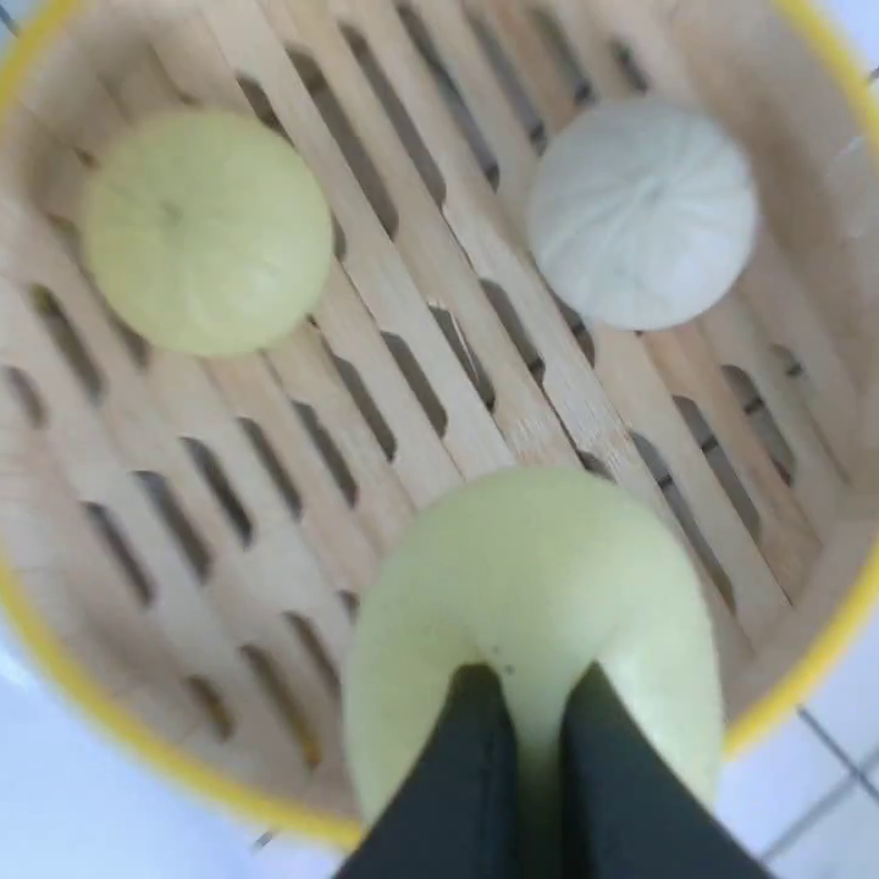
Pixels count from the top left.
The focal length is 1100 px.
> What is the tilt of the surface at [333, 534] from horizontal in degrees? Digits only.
3
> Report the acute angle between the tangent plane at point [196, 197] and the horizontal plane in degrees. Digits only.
8
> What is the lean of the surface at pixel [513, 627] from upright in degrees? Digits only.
46
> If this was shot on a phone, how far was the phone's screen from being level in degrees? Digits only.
3
